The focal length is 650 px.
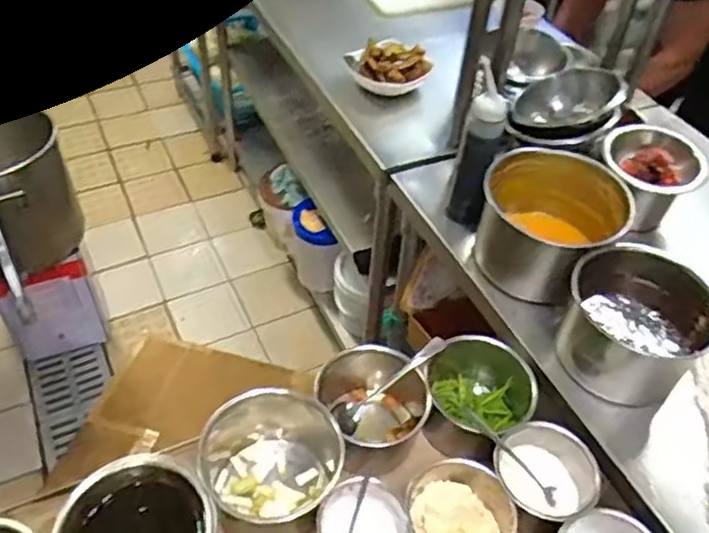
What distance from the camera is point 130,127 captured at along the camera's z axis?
248.4cm

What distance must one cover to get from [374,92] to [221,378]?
866 mm

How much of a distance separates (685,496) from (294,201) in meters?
1.198

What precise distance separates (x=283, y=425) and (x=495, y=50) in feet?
2.042

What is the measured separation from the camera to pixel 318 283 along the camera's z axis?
5.540 feet

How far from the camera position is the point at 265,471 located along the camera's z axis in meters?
0.790

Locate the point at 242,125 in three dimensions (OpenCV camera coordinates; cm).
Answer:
(-37.5, -47.0, 216.8)

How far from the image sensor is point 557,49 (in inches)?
43.71

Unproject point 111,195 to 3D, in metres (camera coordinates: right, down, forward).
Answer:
(-0.818, -0.237, 2.183)

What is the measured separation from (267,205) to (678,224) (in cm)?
103.2

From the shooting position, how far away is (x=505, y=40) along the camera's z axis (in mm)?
946

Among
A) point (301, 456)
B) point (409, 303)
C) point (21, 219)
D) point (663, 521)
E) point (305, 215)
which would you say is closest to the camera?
point (663, 521)

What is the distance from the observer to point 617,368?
0.781m

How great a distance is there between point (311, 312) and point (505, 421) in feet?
3.412

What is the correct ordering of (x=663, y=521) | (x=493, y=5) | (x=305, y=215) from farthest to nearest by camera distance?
1. (x=305, y=215)
2. (x=493, y=5)
3. (x=663, y=521)

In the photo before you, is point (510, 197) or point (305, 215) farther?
point (305, 215)

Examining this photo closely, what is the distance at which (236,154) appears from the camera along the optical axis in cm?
222.5

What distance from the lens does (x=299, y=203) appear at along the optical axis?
1633 millimetres

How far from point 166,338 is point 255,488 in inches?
44.54

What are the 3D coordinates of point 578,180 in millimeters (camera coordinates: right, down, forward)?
(318, -122, 922)

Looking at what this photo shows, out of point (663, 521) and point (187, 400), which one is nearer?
point (663, 521)

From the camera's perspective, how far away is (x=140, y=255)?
200.4cm

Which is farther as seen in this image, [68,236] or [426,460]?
[68,236]
